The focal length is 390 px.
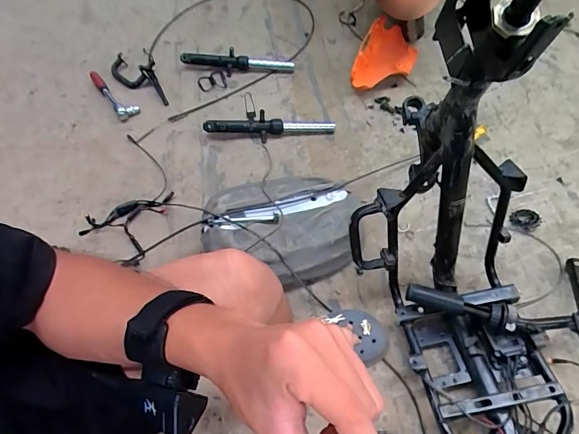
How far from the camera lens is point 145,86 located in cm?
106.3

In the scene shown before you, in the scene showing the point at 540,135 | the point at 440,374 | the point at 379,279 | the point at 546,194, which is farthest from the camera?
the point at 540,135

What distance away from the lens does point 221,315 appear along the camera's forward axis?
0.29m

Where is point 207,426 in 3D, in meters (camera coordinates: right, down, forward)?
(-0.147, 0.373, 0.692)

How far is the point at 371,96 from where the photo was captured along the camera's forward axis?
3.560 feet

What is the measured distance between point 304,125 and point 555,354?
0.74 m

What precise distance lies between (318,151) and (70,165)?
2.087ft

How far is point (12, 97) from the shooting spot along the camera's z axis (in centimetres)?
105.8

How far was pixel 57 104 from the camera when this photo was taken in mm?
1128

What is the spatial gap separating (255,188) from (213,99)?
34.7 centimetres

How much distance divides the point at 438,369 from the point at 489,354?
0.10 m

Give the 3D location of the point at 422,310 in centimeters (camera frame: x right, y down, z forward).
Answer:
(25.2, 17.7, 73.5)

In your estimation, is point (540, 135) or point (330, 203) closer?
point (330, 203)

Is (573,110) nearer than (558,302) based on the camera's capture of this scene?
No

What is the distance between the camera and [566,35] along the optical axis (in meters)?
1.25

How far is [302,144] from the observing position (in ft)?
3.31

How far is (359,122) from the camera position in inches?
40.90

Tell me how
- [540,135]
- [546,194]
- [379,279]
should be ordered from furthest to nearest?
1. [540,135]
2. [546,194]
3. [379,279]

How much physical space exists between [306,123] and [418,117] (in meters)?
0.37

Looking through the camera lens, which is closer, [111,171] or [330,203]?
[330,203]

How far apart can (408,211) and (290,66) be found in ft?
1.70

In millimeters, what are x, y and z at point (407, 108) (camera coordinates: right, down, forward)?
(214, -196, 702)

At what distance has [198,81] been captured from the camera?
107.6 centimetres
